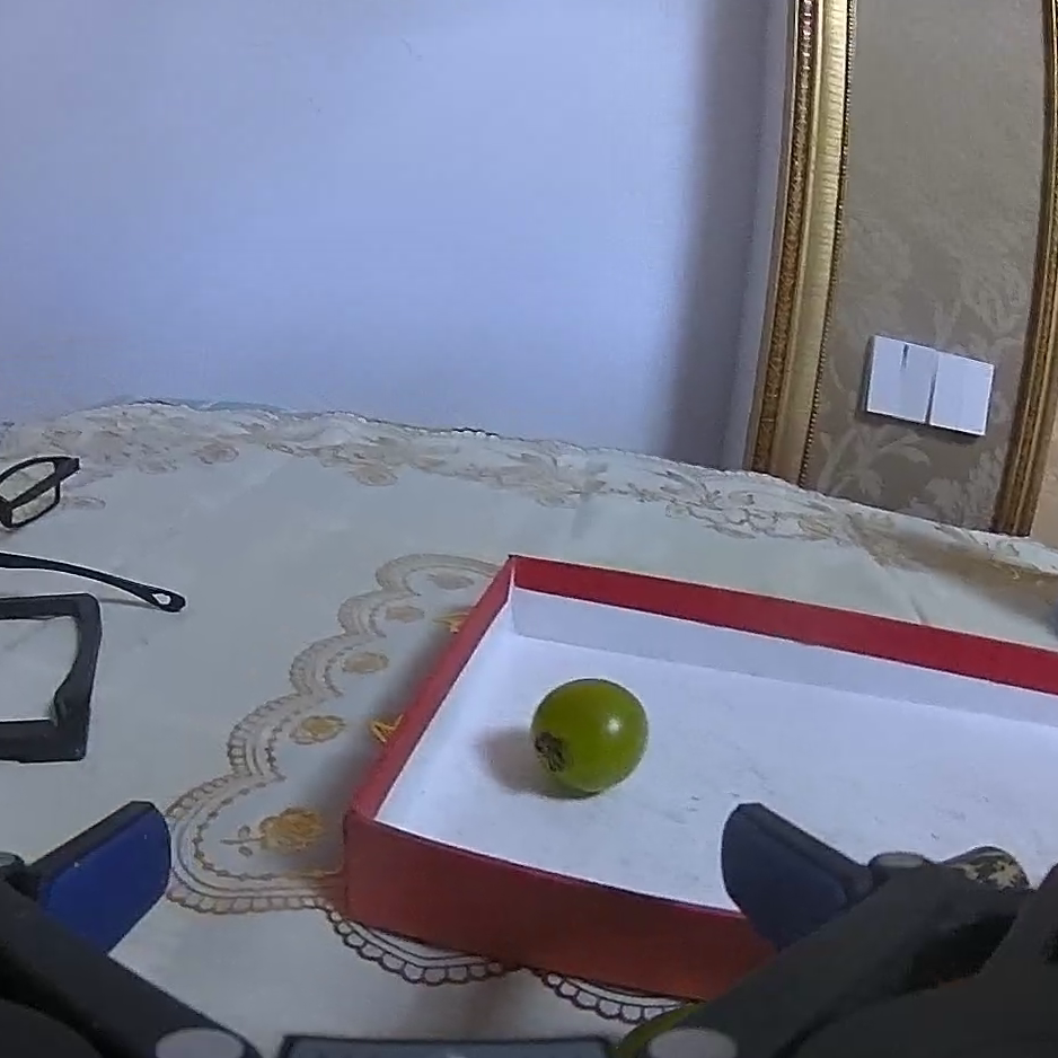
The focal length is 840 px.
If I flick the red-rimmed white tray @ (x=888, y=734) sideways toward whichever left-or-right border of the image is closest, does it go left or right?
right

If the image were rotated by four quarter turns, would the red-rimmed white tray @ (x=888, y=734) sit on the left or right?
right

